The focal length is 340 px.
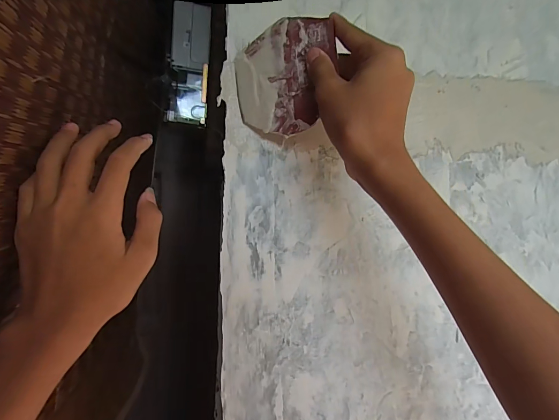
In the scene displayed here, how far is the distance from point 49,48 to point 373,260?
0.320 metres

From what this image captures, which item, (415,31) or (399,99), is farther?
(415,31)

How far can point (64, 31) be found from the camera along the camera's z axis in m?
0.255

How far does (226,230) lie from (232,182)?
0.045m

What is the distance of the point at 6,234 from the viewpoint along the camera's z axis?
0.752 feet

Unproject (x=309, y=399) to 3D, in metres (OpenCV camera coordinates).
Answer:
(0.029, 0.184, 0.328)

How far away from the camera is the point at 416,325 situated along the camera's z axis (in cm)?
34.3

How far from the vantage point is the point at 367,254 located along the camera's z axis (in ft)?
1.108

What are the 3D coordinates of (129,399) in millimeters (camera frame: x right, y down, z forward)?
(-233, 295, 526)

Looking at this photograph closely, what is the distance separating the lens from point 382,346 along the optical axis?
13.34 inches

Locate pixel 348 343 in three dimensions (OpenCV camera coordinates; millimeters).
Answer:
(69, 132, 334)

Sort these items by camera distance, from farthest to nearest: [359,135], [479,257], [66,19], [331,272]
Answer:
[331,272] → [66,19] → [359,135] → [479,257]

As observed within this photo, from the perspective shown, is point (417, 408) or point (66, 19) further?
point (417, 408)

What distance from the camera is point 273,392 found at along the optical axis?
32.4cm

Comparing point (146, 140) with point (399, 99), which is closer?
point (399, 99)

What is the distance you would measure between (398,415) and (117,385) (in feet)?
1.353

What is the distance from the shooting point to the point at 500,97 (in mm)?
358

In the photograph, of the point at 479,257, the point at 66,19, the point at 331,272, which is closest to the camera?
the point at 479,257

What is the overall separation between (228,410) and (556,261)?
1.229 ft

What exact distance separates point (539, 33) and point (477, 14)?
2.97 inches

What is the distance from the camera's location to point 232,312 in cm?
31.9

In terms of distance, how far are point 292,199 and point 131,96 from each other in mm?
282

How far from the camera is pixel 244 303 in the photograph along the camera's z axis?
32.1 centimetres
